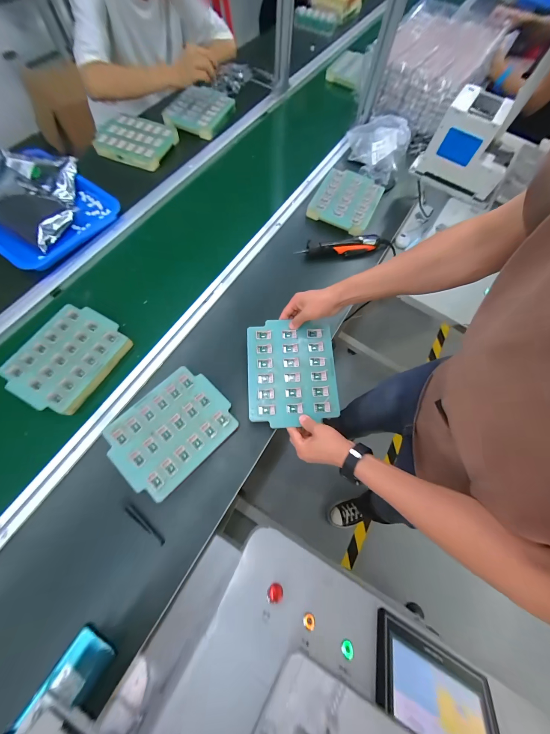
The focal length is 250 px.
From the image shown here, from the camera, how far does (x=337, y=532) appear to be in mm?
1090

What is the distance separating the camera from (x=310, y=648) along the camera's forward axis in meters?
0.384

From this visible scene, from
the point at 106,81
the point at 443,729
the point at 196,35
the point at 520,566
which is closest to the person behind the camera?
the point at 520,566

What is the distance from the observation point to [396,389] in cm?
59.8

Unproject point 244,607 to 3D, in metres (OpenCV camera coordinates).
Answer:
(-0.047, 0.378, 0.393)

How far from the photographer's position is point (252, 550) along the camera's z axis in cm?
46.4

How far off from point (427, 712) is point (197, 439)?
0.542 metres

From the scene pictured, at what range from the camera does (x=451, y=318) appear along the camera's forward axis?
690 millimetres

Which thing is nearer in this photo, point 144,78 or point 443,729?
point 443,729

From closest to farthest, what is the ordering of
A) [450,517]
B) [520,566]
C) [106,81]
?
[520,566] < [450,517] < [106,81]

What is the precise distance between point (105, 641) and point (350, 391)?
3.822 feet

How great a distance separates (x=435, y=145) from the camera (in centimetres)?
65.4

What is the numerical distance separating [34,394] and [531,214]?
0.836 meters

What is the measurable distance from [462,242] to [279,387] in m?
0.366

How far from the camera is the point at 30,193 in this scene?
2.139 ft

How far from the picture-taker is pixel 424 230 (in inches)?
34.21

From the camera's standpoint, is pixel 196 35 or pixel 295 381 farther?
pixel 196 35

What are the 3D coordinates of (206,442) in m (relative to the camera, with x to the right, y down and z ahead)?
(-0.135, 0.149, 0.496)

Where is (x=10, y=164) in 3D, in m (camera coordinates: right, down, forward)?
(-0.714, -0.546, 0.680)

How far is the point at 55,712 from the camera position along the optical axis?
0.313 meters

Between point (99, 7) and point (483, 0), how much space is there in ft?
6.690

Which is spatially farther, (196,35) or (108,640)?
(196,35)

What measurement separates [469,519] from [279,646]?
13.50 inches
